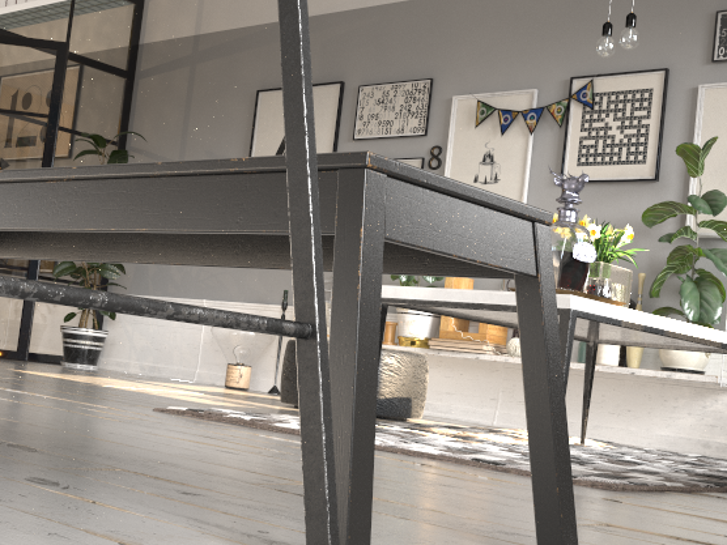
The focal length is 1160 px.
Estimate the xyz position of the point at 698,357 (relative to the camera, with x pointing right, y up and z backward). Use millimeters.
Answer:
(1618, -411, -5699)

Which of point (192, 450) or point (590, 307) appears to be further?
point (590, 307)

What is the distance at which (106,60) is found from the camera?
9.02 metres

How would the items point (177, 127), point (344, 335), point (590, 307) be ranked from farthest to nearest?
point (177, 127), point (590, 307), point (344, 335)

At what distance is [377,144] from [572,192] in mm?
4005

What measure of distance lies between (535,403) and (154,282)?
7.45 m

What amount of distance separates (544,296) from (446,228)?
22 cm

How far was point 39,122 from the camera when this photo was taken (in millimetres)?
8172

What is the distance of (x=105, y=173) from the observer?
1539 mm

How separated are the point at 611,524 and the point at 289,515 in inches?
28.1

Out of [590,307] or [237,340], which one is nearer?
[590,307]

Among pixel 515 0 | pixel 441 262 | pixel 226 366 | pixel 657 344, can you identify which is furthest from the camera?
pixel 226 366

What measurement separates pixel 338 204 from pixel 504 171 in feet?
18.5

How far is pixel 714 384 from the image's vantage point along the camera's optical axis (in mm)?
5873

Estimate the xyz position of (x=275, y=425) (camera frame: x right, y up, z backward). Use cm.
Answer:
(-28, -48, -364)

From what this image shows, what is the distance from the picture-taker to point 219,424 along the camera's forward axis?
145 inches

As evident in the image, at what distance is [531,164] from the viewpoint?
22.1 ft

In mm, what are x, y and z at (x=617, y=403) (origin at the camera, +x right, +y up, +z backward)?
(1337, -690, -6187)

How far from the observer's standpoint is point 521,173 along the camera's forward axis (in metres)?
6.74

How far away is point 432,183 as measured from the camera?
1.33 metres

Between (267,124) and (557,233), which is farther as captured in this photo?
(267,124)

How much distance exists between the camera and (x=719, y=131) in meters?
6.02

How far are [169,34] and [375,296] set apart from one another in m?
8.17
